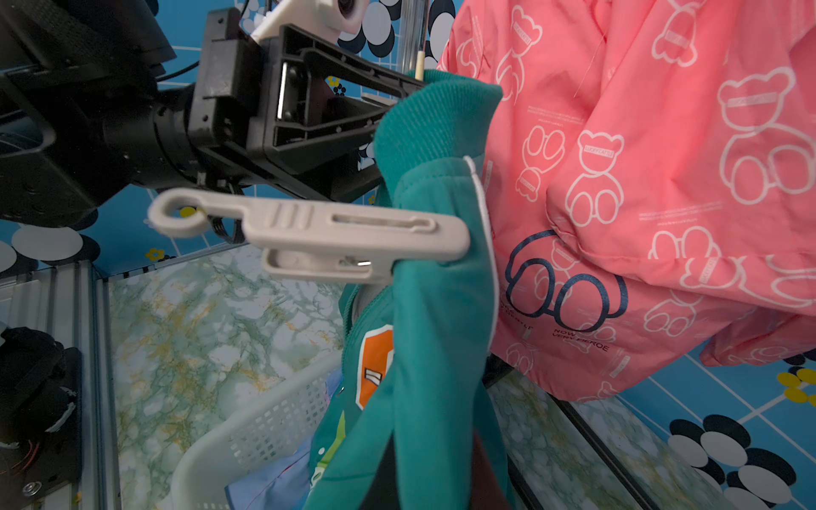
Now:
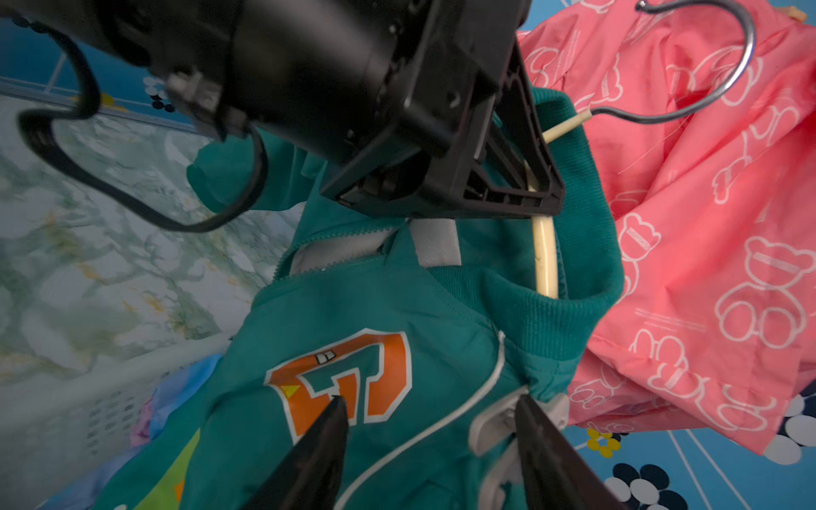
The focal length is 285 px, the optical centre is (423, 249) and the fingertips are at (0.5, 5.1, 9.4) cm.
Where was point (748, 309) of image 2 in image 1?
[753, 162]
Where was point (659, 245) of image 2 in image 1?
[629, 145]
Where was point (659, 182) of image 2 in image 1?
[603, 86]
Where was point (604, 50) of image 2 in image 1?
[496, 16]
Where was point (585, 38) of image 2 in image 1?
[482, 17]
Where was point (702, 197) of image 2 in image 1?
[654, 74]
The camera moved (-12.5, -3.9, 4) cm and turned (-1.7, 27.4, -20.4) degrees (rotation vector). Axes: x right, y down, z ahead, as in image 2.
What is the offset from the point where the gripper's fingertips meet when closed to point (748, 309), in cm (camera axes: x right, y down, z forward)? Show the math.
Same point in image 1: (753, 162)
Lens distortion: small
Without the rotation = (753, 162) rotated by (1.7, -27.4, 20.4) degrees = (546, 246)
Disparity in x = 546 − 748 = -202 px
Pixels from centre = 546 − 423 = 123 px
Depth = (focal length × move right − pixels from centre × move ahead) ÷ disparity = (285 × (-12.5) − 123 × 4) ÷ (-202) = (-3562.5 − 492) ÷ (-202) = -4054.5 ÷ (-202) = 20.1 cm
Right of the camera ≈ 22.9 cm
Down from the camera ≈ 4.0 cm
From the fingertips = (right, down, depth) − fingertips = (22.9, 4.0, 20.1) − (0.5, 5.1, 9.4) = (22.4, -1.1, 10.7) cm
Is that point where the fingertips would close? no
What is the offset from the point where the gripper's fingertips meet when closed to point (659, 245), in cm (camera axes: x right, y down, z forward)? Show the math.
Same point in image 1: (629, 145)
Lens distortion: small
Without the rotation = (629, 145) rotated by (1.7, -27.4, 20.4) degrees = (487, 199)
Disparity in x = 487 − 659 = -172 px
Pixels from centre = 487 − 423 = 64 px
Depth = (focal length × move right − pixels from centre × move ahead) ÷ disparity = (285 × (-12.5) − 64 × 4) ÷ (-172) = (-3562.5 − 256) ÷ (-172) = -3818.5 ÷ (-172) = 22.2 cm
Right of the camera = (x − centre x) × depth ÷ focal length = (659 − 423) × 22.2 ÷ 285 = 18.4 cm
Down from the camera = (y − centre y) × depth ÷ focal length = (245 − 249) × 22.2 ÷ 285 = -0.3 cm
From the fingertips = (right, down, depth) − fingertips = (18.4, -0.3, 22.2) − (0.5, 5.1, 9.4) = (17.9, -5.4, 12.8) cm
Is that point where the fingertips would close? no
